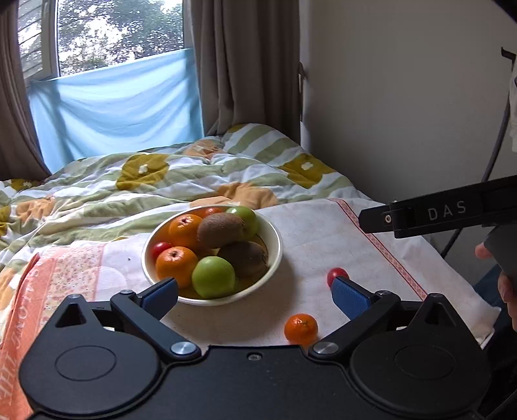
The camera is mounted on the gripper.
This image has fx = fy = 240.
**relative to the white bowl at <268, 232>, is the red tomato at <160, 247> left or right in the picture?**
left

**Is the kiwi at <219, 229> slimmer than 0.02 m? Reply YES or NO.**
NO

**Is the measured width of the green fruit at <212, 274> below 0.1 m? Reply YES or NO.**
YES

**Could you work out how the red tomato at <160, 247> must move to reach the kiwi at <219, 229>, in terms of the camera's left/right, up/down and forward/back? In meters, please. Positive means right and up and forward.**
(0.091, 0.027, -0.022)

